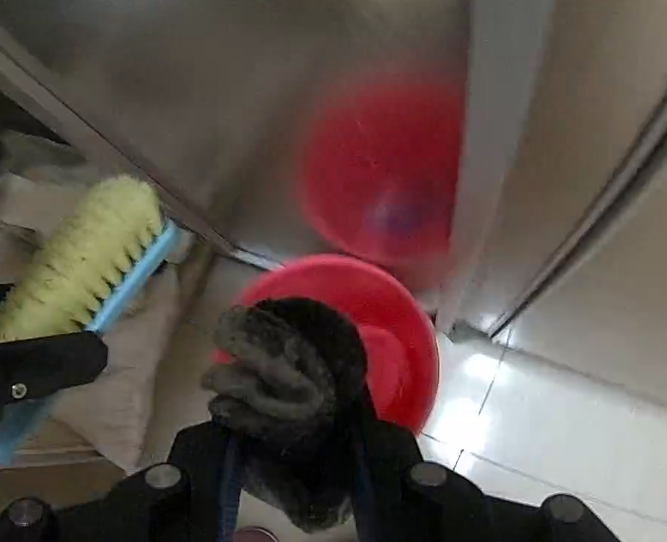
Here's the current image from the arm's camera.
### Camera-wise, the spot at pixel <413, 508> or the spot at pixel <281, 280>, which is closer? Answer in a sentence.
The spot at pixel <413, 508> and the spot at pixel <281, 280> differ in depth, and the closer of them is the spot at pixel <413, 508>.

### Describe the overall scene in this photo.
A gripper holds a dark, crumpled piece of cloth above a red basin on a pale tiled floor. Shiny metallic panels stand behind the basin and show its blurry reflection. On the left, a brush with yellow bristles and a light blue back is visible near some beige material.

### How far is the spot at pixel <241, 376> from where the picture was taken? Answer in a sentence.
The spot at pixel <241, 376> is at a depth of 9.9 cm.

### At what distance from the camera does the spot at pixel <342, 418> appear? Answer in a sentence.
From the lens, the spot at pixel <342, 418> is about 10.2 cm away.

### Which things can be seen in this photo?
A red basin, a dark crumpled cloth, a yellow-bristled brush, black gripper parts, shiny metallic panels, beige material and a tiled floor are in view.

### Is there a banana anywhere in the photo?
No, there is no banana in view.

